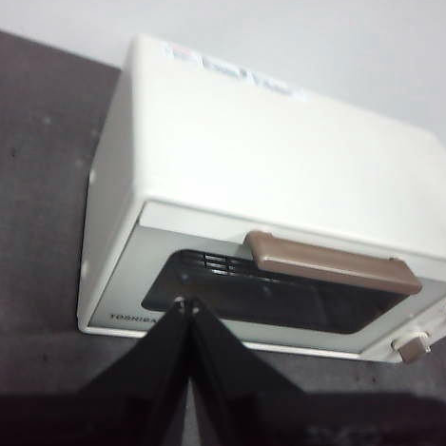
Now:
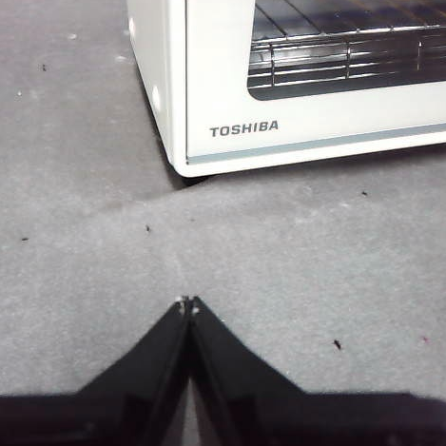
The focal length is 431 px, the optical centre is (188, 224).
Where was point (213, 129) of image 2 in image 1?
[112, 315]
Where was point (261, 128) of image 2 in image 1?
[145, 320]
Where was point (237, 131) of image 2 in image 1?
[127, 319]
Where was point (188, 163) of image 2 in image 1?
[89, 326]
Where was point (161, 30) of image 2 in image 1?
[97, 256]
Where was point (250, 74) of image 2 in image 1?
[145, 295]
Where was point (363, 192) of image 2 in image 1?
hidden
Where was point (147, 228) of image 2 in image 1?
[44, 357]
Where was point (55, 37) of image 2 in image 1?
[32, 117]
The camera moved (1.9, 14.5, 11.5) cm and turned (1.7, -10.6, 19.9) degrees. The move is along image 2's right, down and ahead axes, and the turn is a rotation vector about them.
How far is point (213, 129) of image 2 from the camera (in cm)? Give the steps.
In image 1: (112, 315)
Lens distortion: small
Without the rotation = (112, 315) rotated by (-1.7, 10.6, -19.9) degrees = (228, 334)
Shift in y = 334 − 129 = 205 px
Pixels from centre = 334 − 224 = 110 px
Depth = (focal length × move down − pixels from centre × move ahead) ÷ shift = (431 × 14.5 − 110 × 11.5) ÷ 205 = (6249.5 − 1265) ÷ 205 = 4984.5 ÷ 205 = 24.3 cm
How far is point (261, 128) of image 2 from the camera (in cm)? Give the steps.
In image 1: (145, 320)
Lens distortion: small
Without the rotation = (145, 320) rotated by (-1.7, 10.6, -19.9) degrees = (261, 329)
Shift in y = 329 − 128 = 201 px
Pixels from centre = 329 − 224 = 105 px
Depth = (focal length × move down − pixels from centre × move ahead) ÷ shift = (431 × 14.5 − 105 × 11.5) ÷ 201 = (6249.5 − 1207.5) ÷ 201 = 5042 ÷ 201 = 25.1 cm
